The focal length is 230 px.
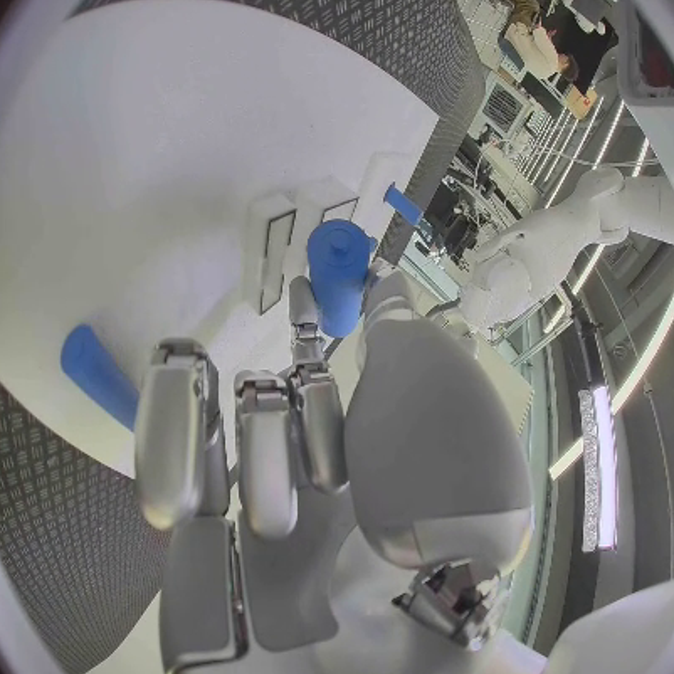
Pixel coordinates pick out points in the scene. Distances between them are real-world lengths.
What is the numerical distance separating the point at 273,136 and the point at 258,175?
0.049 ft

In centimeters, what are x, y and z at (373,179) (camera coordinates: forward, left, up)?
(17.9, -3.1, 11.1)

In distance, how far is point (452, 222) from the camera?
1514 mm

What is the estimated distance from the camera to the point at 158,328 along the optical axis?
0.275 feet

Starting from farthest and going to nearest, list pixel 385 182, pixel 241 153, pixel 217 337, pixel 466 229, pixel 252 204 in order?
pixel 466 229, pixel 385 182, pixel 217 337, pixel 252 204, pixel 241 153

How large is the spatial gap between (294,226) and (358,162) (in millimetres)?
74

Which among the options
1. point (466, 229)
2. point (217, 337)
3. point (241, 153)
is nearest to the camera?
point (241, 153)

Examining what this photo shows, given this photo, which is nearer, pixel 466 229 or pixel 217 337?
pixel 217 337

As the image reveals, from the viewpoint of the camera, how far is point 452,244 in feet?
5.200

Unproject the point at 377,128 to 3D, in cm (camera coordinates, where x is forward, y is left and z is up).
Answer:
(13.7, -2.7, 12.1)

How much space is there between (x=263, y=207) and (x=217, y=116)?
0.040 metres

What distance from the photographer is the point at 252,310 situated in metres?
0.145

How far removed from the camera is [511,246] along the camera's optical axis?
28.1 cm

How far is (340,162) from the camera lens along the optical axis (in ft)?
0.424

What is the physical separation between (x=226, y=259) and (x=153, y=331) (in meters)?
0.043

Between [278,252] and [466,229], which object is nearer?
[278,252]

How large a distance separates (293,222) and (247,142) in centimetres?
4.1

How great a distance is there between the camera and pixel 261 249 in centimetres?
10.3

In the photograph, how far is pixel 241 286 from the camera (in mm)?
121

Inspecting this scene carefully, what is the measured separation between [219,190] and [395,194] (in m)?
0.183

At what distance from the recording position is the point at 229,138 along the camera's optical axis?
2.61 inches

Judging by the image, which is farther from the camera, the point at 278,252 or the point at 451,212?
the point at 451,212

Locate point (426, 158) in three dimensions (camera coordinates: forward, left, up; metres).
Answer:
(0.290, -0.132, 0.221)
